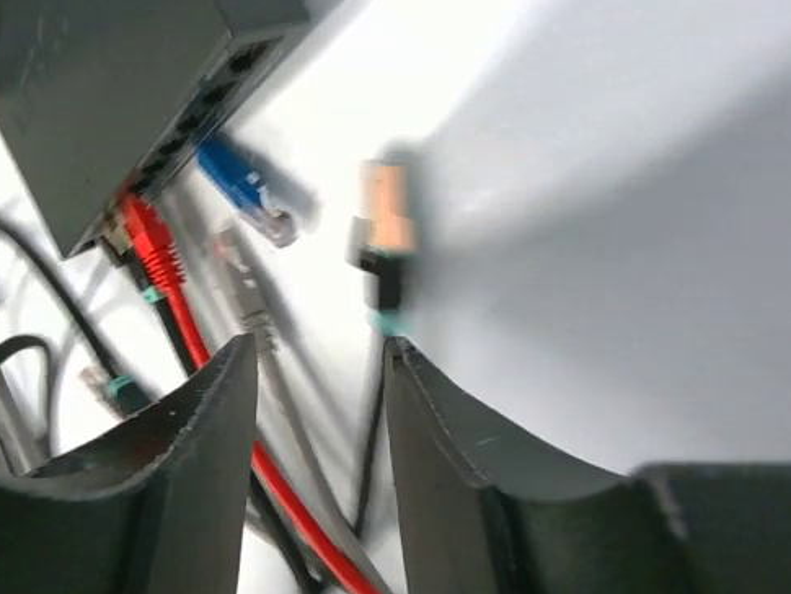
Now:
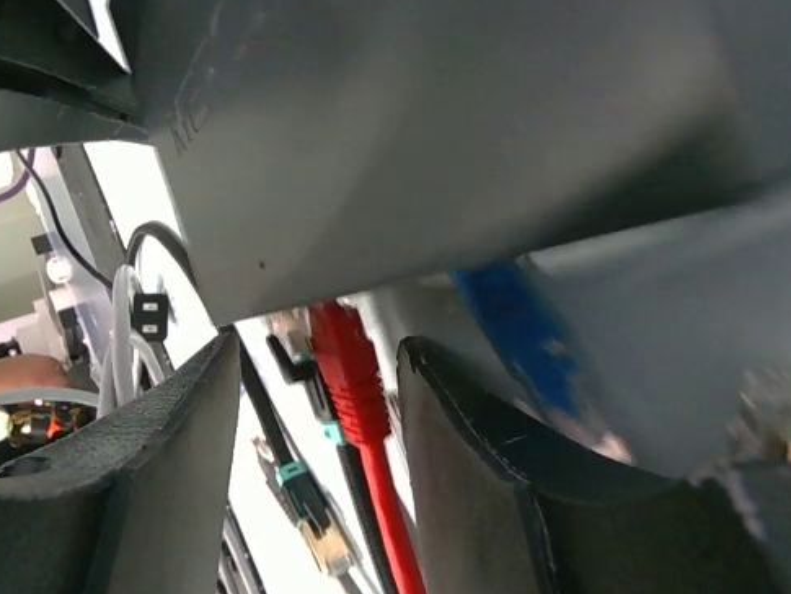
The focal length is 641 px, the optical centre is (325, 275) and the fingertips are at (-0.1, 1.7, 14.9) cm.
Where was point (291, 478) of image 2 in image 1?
[122, 387]
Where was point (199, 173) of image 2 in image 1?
[38, 141]
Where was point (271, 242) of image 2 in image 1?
[96, 160]
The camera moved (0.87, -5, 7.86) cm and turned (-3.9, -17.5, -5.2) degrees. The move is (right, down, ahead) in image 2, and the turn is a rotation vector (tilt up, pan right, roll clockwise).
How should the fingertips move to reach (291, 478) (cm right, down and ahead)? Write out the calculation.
In image 1: (122, 387)
Lens distortion: small
Without the rotation = (122, 387) rotated by (3.9, 17.5, 5.2) degrees = (318, 329)
Disparity in y = 329 - 478 = -149 px
Pixels from centre = 329 - 275 = 54 px
Depth = (focal length × move down - pixels from centre × move ahead) / disparity = (641 × (-5) - 54 × 7.86) / (-149) = (-3205 - 424.44) / (-149) = -3629.44 / (-149) = 24.4 cm
Right of the camera = (x - centre x) × depth / focal length = (291 - 325) × 24.4 / 641 = -1.3 cm
Down from the camera = (y - centre y) × depth / focal length = (478 - 275) × 24.4 / 641 = 7.7 cm
From the fingertips = (right, down, depth) - fingertips = (-1.3, 7.7, 24.4) - (-0.1, 1.7, 14.9) = (-1.2, 6.0, 9.5) cm
Between the fingers? no
